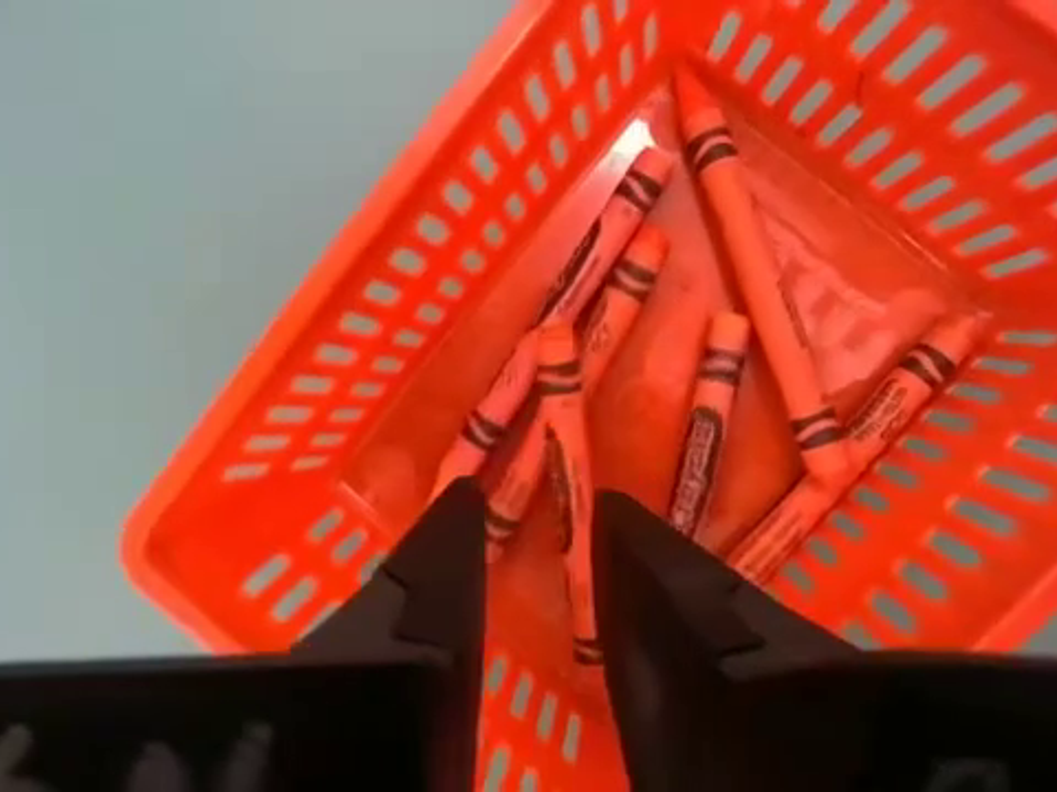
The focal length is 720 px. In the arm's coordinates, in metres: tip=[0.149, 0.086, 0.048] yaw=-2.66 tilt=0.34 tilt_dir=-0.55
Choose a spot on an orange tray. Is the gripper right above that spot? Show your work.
Orange tray: pixel (954, 122)
Going straight down, the gripper lands at: (562, 469)
Error right in the picture ~ 0.066 m
Error up in the picture ~ 0.063 m
Picture right, in the arm's axes = (cos(yaw), sin(yaw)) = (cos(-2.66), sin(-2.66)) = (-0.886, -0.463)
Picture up, in the arm's axes = (-sin(yaw), cos(yaw)) = (0.463, -0.886)
Move = error right * picture right + error up * picture up = 0.066 * (-0.886, -0.463) + 0.063 * (0.463, -0.886) = (-0.029, -0.086) m
New position = tip + move = (0.149, 0.086) + (-0.029, -0.086) = (0.120, 0.000) m
Distance to move = sqrt((-0.029)**2 + (-0.086)**2) = 0.091 m
Lined up (within 0.02 m)? 0.091 >= 0.02, so no
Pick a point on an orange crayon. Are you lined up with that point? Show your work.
Orange crayon: pixel (710, 152)
Going straight down, the gripper lands at: (562, 469)
Error right in the picture ~ 0.029 m
Error up in the picture ~ 0.065 m
Picture right, in the arm's axes = (cos(yaw), sin(yaw)) = (cos(-2.66), sin(-2.66)) = (-0.886, -0.463)
Picture up, in the arm's axes = (-sin(yaw), cos(yaw)) = (0.463, -0.886)
Move = error right * picture right + error up * picture up = 0.029 * (-0.886, -0.463) + 0.065 * (0.463, -0.886) = (0.004, -0.071) m
New position = tip + move = (0.149, 0.086) + (0.004, -0.071) = (0.153, 0.015) m
Distance to move = sqrt(0.004**2 + (-0.071)**2) = 0.071 m
Lined up (within 0.02 m)? 0.071 >= 0.02, so no
